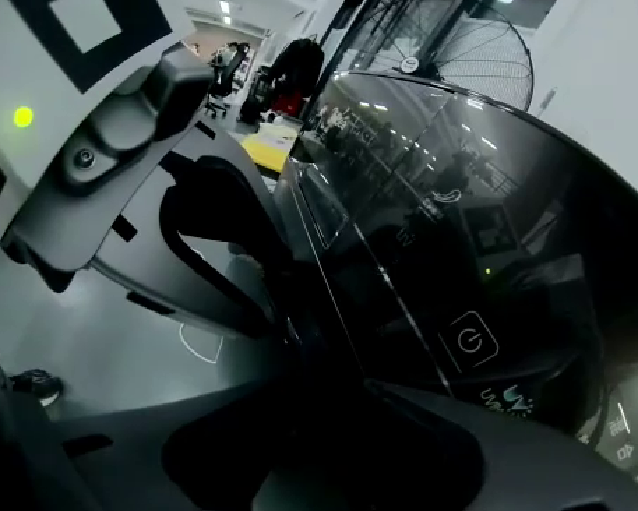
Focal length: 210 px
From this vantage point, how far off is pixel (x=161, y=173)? 7.7 centimetres
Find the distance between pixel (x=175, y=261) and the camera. 7.7 centimetres
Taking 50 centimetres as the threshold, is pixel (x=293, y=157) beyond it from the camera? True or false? false
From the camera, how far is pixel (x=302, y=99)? 262.5 centimetres
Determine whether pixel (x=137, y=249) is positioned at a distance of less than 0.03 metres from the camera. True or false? false
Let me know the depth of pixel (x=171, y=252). 7.6 centimetres
